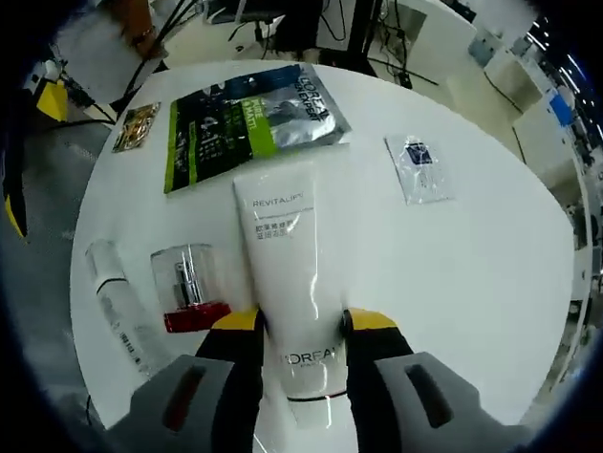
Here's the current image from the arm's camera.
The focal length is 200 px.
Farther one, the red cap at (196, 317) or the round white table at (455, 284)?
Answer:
The round white table is farther.
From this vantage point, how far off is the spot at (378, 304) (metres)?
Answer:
Looks like 0.128 m.
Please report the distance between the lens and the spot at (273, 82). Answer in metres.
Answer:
Looks like 0.162 m.
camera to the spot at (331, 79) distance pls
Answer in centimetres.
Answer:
Roughly 16.5 cm from the viewpoint.
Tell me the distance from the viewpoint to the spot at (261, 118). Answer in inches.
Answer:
Approximately 6.0 in.
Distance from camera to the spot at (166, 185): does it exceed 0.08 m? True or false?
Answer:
true
